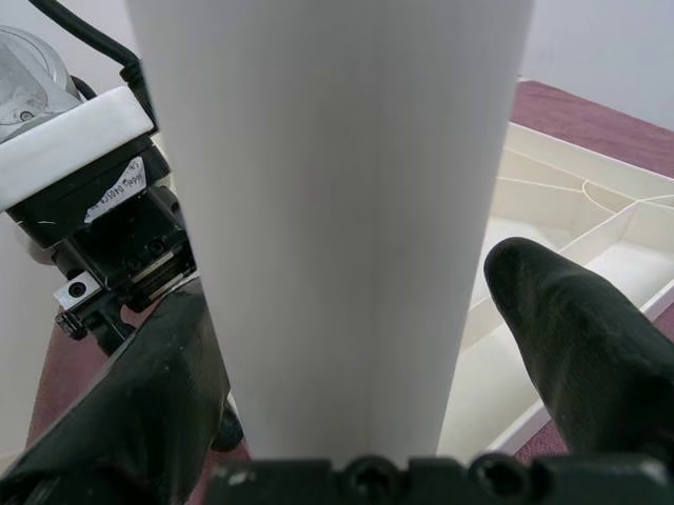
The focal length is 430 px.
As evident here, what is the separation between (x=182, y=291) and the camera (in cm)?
8.2

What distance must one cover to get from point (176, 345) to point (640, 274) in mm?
242

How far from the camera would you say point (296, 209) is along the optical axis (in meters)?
0.062

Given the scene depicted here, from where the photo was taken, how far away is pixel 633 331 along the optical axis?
0.063m

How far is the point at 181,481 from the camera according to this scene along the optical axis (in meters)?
0.067

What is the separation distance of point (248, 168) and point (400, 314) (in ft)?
0.110

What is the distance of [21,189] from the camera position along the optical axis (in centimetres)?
10.8

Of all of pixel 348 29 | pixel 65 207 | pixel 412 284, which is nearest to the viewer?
pixel 348 29

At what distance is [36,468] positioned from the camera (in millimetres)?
54

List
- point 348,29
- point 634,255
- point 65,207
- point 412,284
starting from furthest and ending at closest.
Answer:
1. point 634,255
2. point 65,207
3. point 412,284
4. point 348,29

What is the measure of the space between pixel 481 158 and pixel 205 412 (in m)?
0.060

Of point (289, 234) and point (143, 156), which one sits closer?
point (289, 234)

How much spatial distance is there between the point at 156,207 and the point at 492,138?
11.5cm

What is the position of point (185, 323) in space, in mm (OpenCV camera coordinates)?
(-25, 13, 71)

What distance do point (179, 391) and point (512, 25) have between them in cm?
7.0

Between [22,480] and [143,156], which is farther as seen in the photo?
[143,156]

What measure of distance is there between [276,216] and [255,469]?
0.112 feet

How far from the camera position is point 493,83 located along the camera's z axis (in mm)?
57

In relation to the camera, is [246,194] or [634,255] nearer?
[246,194]

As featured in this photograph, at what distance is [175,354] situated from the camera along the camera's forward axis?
0.066 meters

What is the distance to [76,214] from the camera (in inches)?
4.81

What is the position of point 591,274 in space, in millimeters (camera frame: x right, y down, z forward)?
(46, 5, 77)

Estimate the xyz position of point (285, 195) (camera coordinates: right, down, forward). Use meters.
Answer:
(-0.007, -0.007, 0.063)
